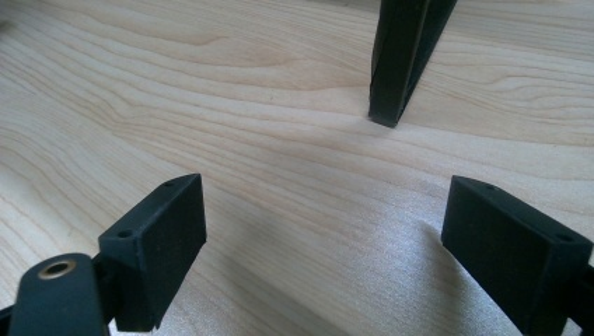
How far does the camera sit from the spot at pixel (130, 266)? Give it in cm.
6 cm
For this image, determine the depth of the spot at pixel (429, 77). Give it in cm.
18 cm
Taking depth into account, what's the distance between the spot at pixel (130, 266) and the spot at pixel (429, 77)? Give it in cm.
18 cm
